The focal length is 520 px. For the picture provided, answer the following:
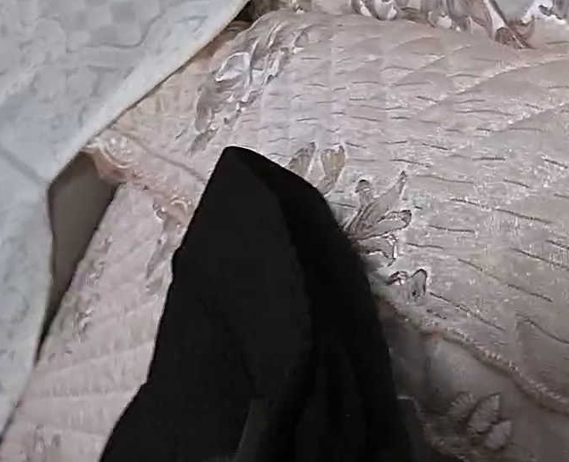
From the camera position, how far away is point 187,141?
40.3cm

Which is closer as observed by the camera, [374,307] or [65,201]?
[374,307]

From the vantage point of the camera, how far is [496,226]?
0.140m

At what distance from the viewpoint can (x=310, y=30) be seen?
315 millimetres

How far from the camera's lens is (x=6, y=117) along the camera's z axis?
517 mm

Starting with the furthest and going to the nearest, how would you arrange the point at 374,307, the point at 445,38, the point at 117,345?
the point at 117,345 > the point at 445,38 > the point at 374,307

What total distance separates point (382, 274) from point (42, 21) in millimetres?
516

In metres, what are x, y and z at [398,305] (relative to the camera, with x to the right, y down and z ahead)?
(0.034, 0.022, 0.152)

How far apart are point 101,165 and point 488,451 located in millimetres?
519

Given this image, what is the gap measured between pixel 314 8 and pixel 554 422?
36.7cm

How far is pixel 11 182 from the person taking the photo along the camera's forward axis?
53.4cm

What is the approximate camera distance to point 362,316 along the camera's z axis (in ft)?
0.460

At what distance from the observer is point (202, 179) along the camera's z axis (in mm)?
338

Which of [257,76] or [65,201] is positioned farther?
[65,201]

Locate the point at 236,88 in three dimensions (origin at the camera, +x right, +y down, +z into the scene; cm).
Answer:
(-3.6, -10.6, 38.0)

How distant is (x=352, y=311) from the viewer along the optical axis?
0.464 ft

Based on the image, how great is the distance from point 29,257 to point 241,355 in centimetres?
48.2

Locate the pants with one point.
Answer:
(281, 361)
